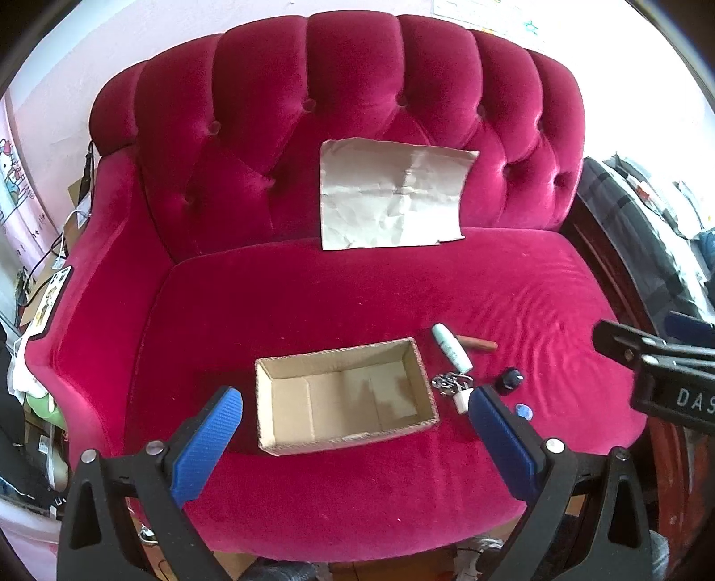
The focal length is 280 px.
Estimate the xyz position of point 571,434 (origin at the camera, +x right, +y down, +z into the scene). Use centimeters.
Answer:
(37.9, 22.0, 32.7)

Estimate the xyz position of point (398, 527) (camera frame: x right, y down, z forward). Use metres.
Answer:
(0.061, 0.294, 0.278)

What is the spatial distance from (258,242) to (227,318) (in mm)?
206

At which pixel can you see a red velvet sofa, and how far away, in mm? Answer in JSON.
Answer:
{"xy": [357, 277], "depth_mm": 506}

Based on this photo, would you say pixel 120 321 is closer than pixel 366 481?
No

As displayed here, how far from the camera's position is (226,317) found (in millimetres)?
456

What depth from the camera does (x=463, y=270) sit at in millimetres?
517

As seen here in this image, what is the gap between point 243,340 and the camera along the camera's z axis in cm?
43.1

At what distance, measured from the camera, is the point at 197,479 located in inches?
2.68

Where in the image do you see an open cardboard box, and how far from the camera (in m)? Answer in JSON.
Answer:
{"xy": [344, 397], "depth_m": 0.379}

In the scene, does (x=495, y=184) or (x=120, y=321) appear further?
(x=495, y=184)

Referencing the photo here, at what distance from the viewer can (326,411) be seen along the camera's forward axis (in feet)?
1.201

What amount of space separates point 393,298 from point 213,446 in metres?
0.422

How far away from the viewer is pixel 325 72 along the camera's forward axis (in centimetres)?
36.4

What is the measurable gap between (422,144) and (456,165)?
8.3cm

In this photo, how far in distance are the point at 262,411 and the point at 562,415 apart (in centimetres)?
48.4

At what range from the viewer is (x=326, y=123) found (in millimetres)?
431

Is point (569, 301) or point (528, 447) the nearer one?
point (528, 447)

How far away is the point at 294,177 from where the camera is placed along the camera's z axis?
1.609ft
